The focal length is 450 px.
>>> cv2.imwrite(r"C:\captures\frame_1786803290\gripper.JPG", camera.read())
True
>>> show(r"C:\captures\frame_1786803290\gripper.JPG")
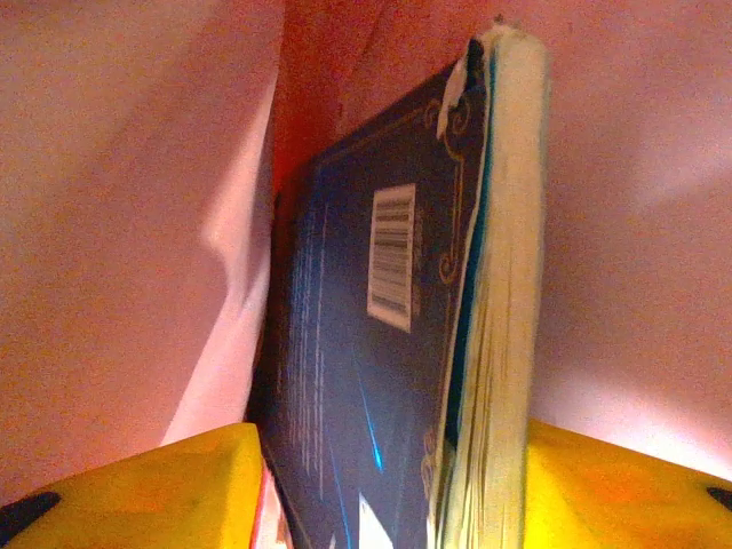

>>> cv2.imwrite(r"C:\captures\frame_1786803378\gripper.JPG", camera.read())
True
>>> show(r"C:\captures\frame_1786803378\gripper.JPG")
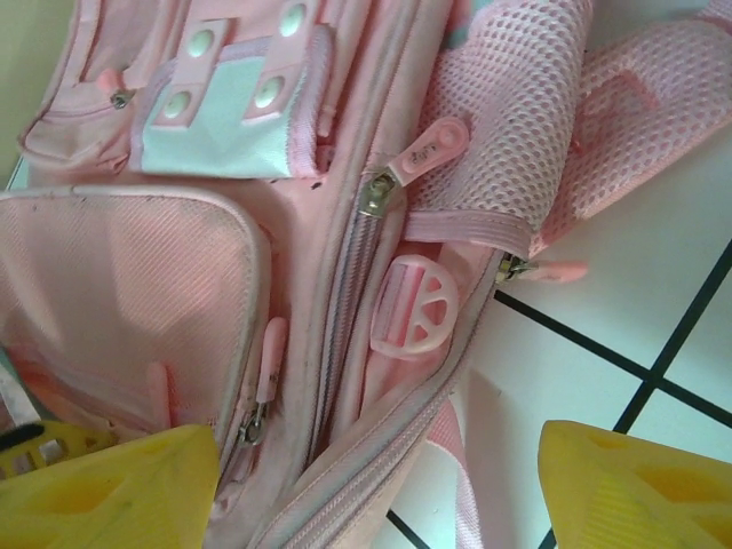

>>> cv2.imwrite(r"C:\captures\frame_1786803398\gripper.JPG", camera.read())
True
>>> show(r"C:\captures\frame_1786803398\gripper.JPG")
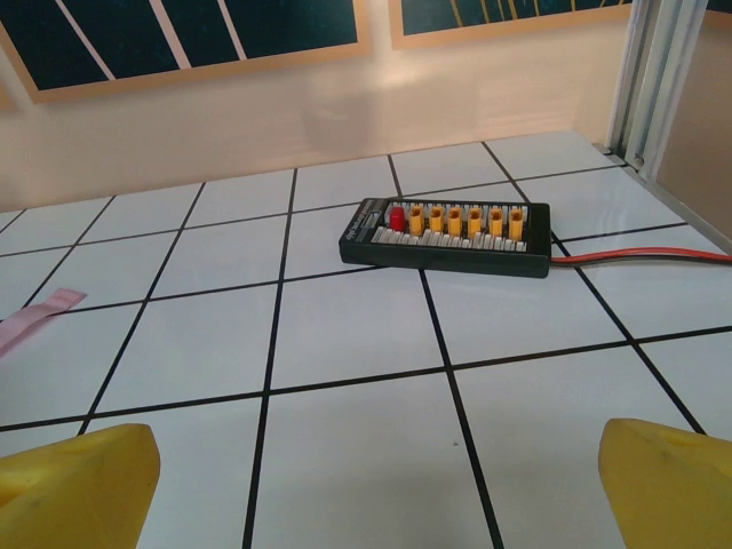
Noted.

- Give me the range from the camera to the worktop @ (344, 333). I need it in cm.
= 27.6
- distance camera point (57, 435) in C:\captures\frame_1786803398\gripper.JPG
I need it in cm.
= 24.0
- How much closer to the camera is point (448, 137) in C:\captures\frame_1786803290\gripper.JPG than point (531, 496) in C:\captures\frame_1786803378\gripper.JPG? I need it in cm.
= 8.0
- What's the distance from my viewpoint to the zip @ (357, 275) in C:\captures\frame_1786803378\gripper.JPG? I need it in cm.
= 14.7
